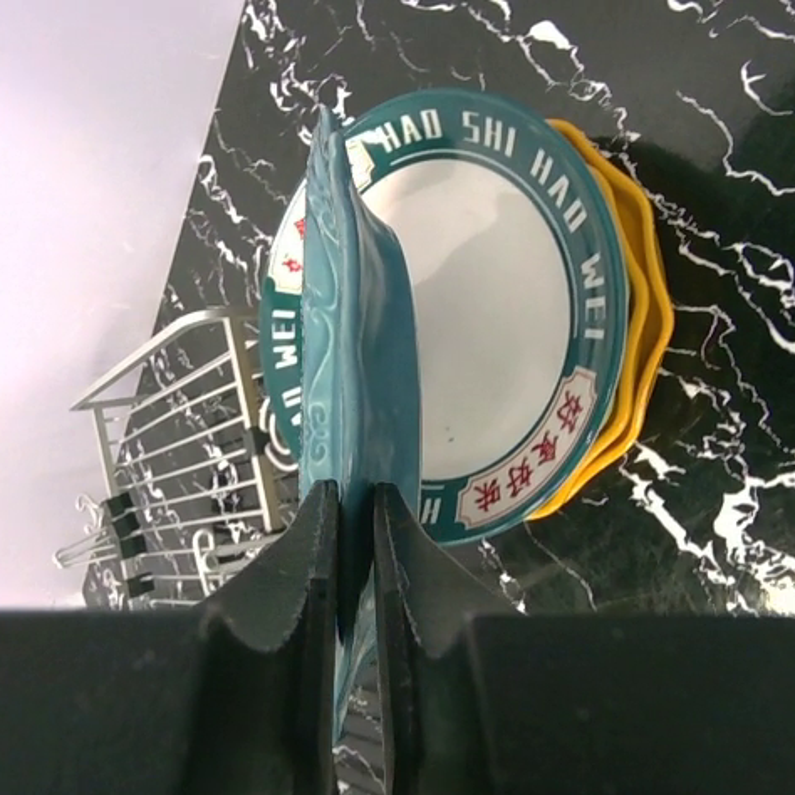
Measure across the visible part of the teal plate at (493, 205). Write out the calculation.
Physical size ≈ 16.4 cm
Edge pixels: (462, 89), (544, 501)
Size in the image = √((544 - 462)² + (501 - 89)²) = 420 px
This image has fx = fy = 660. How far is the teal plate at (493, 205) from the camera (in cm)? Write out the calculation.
Distance = focal length · physical size / size in the image = 660 · 16.4 / 420 = 25.8 cm
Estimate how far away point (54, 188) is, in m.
0.532
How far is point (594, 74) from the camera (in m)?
0.295
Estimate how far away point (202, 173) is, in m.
0.582
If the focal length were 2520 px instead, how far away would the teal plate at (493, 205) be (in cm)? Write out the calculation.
Distance = focal length · physical size / size in the image = 2520 · 16.4 / 420 = 98.4 cm
